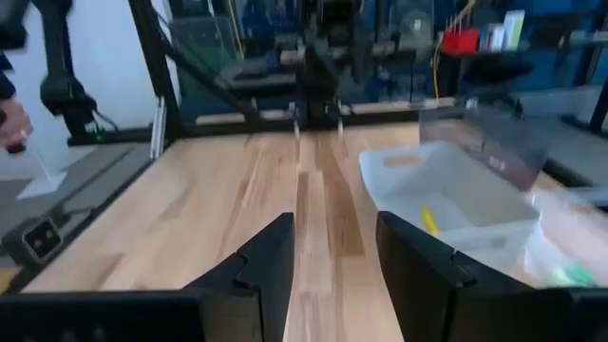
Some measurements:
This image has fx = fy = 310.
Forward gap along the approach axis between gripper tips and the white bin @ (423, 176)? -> roughly 333 millimetres
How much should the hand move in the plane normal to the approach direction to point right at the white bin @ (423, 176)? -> right: 158 millimetres, then down: 112 millimetres
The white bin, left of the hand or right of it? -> right
